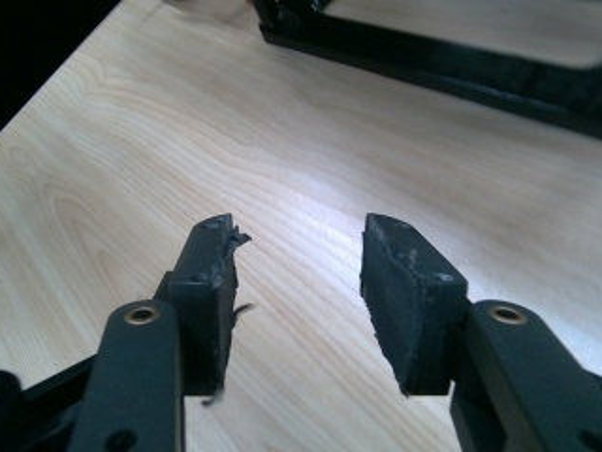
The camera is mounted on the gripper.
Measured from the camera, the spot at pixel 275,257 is 0.244 metres away.
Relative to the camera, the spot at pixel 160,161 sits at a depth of 0.316 metres.
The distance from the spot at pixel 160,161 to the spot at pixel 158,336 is 0.276 metres.
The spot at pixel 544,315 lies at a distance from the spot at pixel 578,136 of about 0.095 metres.
